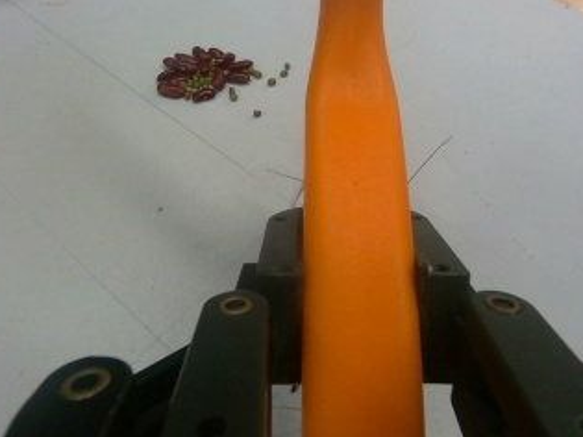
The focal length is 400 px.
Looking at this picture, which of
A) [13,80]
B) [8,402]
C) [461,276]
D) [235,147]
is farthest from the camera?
[13,80]

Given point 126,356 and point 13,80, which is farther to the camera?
point 13,80

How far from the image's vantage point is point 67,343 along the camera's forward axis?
17.7 cm

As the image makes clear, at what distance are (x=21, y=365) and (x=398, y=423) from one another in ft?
0.556

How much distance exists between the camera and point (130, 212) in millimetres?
211

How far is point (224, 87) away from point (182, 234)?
0.107 m

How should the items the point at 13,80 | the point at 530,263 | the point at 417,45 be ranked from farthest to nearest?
the point at 417,45
the point at 13,80
the point at 530,263

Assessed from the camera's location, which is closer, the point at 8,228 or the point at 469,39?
the point at 8,228

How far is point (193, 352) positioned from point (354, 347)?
0.030m

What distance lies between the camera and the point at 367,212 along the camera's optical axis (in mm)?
85

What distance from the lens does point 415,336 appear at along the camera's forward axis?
2.96 inches

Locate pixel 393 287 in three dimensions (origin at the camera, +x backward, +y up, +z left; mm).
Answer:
(-78, -14, -20)

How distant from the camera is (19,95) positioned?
0.822 ft

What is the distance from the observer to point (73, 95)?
252 millimetres

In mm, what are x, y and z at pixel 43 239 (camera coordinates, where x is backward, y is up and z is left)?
(-202, -10, 121)

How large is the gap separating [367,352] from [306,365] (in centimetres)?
1.2

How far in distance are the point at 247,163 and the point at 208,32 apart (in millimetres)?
121

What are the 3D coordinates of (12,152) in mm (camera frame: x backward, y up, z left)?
(-228, 36, 155)

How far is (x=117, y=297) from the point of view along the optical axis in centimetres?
18.8

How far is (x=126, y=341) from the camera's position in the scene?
178mm

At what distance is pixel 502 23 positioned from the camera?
1.004ft

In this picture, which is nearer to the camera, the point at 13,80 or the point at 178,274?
the point at 178,274

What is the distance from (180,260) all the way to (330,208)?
0.130 meters
